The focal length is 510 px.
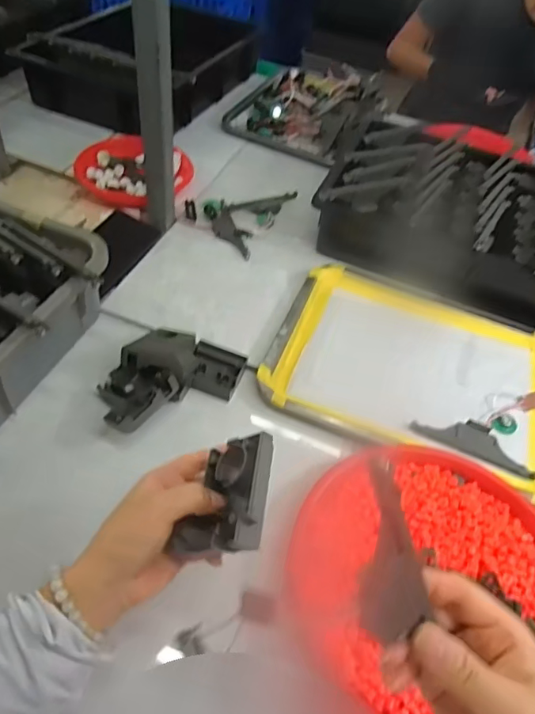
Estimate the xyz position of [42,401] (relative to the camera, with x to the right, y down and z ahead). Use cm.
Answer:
(-23.7, 4.7, 53.2)

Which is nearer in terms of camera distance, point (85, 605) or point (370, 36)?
point (85, 605)

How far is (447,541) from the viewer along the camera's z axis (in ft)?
1.530

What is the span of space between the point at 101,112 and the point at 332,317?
595 mm

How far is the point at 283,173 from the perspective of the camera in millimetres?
914

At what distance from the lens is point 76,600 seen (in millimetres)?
315

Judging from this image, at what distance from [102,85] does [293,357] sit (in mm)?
620

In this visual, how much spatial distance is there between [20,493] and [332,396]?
0.351 meters

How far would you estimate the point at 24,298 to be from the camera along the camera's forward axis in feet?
1.686

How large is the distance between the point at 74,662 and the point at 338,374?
1.295ft

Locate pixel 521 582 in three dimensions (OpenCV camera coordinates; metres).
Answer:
(0.225, 0.199, 0.447)

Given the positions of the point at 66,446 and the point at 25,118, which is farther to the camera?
the point at 25,118

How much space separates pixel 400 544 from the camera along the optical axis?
0.230 meters

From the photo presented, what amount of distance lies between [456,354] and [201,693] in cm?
47.9

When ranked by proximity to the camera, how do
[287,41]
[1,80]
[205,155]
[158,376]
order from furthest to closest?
[287,41]
[1,80]
[205,155]
[158,376]

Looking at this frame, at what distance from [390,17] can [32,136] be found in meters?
1.767

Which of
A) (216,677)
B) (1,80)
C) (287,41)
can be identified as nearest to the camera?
(216,677)

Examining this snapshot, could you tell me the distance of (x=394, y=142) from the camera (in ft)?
2.607

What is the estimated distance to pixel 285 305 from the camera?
68.5 cm

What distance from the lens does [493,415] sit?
0.589 m

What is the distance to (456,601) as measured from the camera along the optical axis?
0.826ft

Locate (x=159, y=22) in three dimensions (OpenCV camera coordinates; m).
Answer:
(-0.118, -0.364, 0.550)

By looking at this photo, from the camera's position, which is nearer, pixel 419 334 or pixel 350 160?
pixel 419 334
